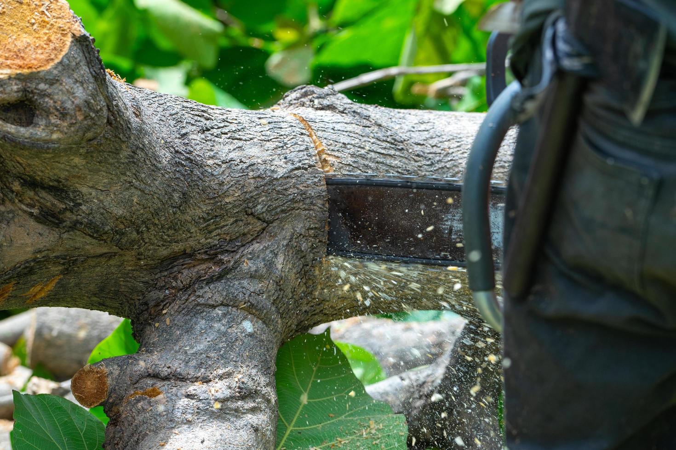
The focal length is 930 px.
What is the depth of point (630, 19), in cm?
79.2
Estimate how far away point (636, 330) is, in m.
0.834
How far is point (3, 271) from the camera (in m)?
1.099
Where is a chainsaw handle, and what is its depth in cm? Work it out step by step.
Pixel: (480, 204)
Edges: (484, 320), (511, 83)
Apparent span = sqrt((511 - 484)**2 + (320 - 83)**2) = 239 px
Physical span ~ 23.0 cm
Depth = focal length * physical span / apparent span = 930 * 23.0 / 239 = 89.5 cm
